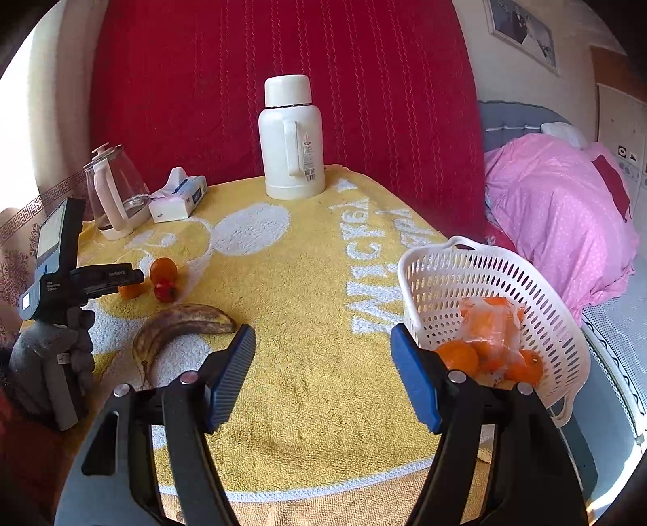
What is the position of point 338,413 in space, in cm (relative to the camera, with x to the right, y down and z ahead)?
(1.4, 11.1, 16.2)

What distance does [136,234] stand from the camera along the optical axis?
1.332 ft

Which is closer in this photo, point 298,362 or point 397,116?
point 298,362

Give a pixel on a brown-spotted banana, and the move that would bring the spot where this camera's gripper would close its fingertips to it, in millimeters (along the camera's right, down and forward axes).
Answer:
(182, 328), offset (-137, 26, 83)

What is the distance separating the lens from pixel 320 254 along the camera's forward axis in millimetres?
320

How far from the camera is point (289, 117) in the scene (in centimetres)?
37.2

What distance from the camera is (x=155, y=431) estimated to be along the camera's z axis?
0.447ft

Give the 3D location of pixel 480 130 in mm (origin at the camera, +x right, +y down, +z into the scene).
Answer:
(733, -617, 838)

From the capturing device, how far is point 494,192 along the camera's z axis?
38.42 inches

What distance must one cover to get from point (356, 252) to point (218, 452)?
10.54 inches

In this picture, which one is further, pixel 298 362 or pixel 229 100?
pixel 229 100

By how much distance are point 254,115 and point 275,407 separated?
877mm

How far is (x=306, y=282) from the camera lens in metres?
0.280

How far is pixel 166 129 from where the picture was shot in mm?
688

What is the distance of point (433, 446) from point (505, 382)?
2.97 inches

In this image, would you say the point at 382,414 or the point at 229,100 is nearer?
the point at 382,414

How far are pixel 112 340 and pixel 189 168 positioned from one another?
74.4 centimetres

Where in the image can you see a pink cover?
[557, 226]

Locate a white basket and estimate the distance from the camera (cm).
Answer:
(485, 275), 21.3 cm

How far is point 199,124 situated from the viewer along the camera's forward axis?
2.328 ft

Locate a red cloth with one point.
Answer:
(282, 48)
